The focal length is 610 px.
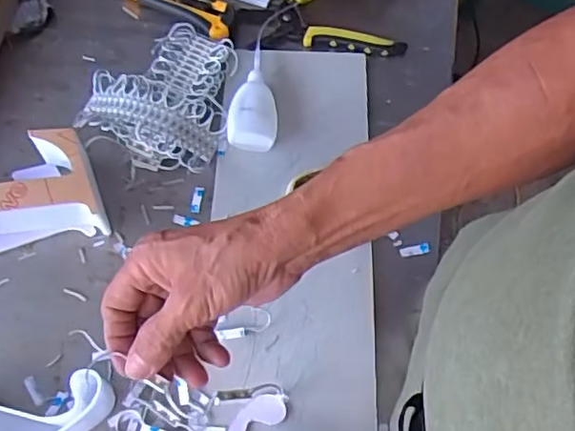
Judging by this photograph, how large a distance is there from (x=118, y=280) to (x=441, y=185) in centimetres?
20.4

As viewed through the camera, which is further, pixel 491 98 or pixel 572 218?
pixel 491 98

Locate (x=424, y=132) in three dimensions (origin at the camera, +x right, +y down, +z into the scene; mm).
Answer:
(80, -48, 355)

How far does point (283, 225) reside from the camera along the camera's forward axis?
352 mm

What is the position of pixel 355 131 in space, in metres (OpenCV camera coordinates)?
(0.064, -0.080, 0.577)

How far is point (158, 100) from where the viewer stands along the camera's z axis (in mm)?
551

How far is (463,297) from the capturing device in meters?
0.296

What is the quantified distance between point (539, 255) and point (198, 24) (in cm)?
44.5

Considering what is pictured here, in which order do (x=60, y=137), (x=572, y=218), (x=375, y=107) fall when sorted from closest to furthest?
(x=572, y=218), (x=60, y=137), (x=375, y=107)

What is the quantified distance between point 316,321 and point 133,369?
0.166 meters

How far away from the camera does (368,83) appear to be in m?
0.605

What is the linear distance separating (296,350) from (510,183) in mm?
209

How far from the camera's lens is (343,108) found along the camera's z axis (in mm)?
585

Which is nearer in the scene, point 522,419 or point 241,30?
point 522,419

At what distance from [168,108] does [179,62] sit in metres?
0.063

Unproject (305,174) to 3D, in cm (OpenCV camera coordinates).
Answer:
(1.6, -3.5, 53.6)

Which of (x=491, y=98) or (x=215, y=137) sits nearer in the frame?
(x=491, y=98)

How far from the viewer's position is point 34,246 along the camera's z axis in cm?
52.2

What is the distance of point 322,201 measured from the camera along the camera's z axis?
356mm

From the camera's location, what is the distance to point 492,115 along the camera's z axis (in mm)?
350

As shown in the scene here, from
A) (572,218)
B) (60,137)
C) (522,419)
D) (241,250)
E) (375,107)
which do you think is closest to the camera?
(522,419)

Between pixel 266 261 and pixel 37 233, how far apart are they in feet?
0.865

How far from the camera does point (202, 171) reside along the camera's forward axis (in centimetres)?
55.4
